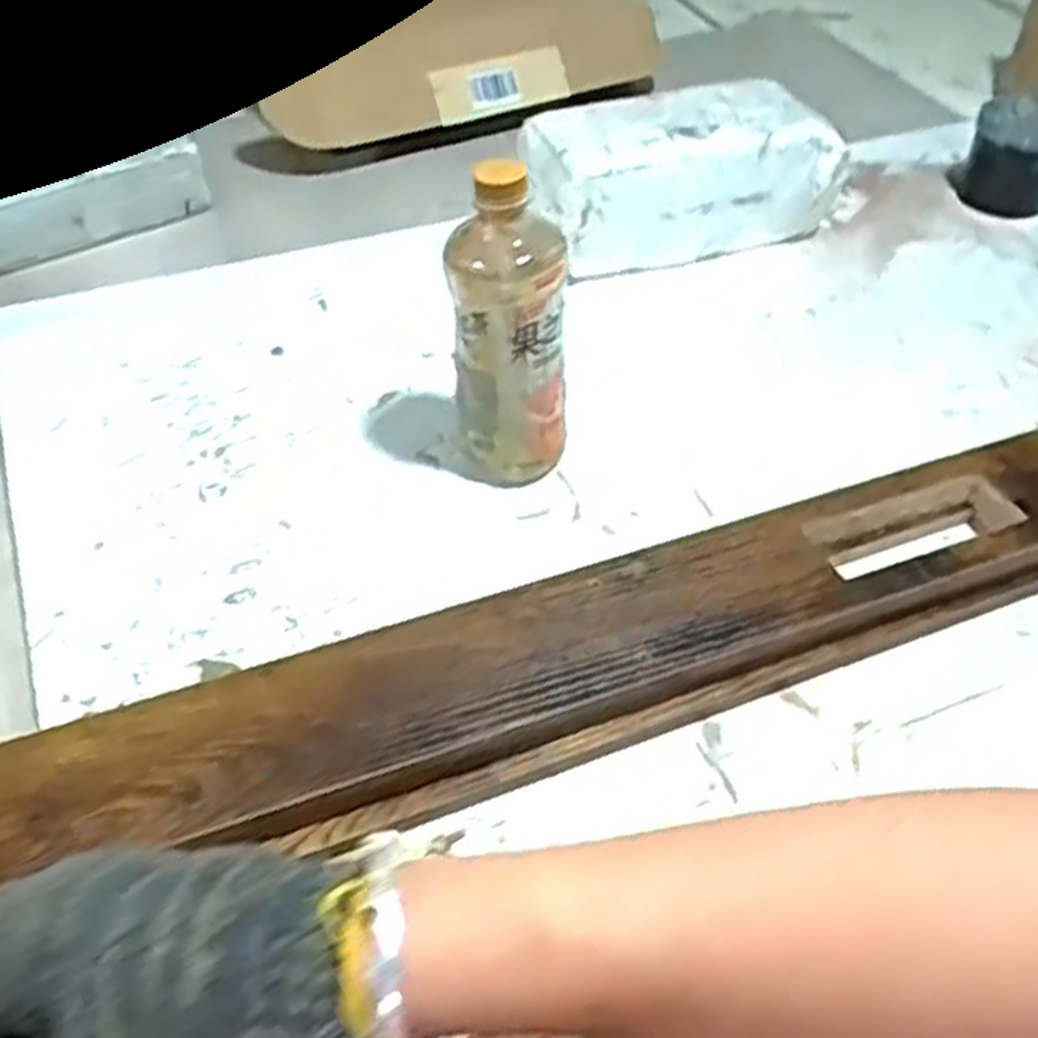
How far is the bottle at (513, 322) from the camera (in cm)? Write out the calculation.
Opposite edges: (503, 157), (503, 485)
True size: about 20.0 cm
Size in pixels = 485 - 157 = 328 px
Focal length: about 1110 px
Distance from the camera = focal length * true size / size in pixels = 1110 * 20.0 / 328 = 67.7 cm
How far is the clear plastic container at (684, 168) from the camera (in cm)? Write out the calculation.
Opposite edges: (533, 202), (846, 145)
True size: about 26.6 cm
Size in pixels = sqrt((846 - 533)^2 + (202 - 145)^2) = 318 px
Distance from the camera = focal length * true size / size in pixels = 1110 * 26.6 / 318 = 92.8 cm
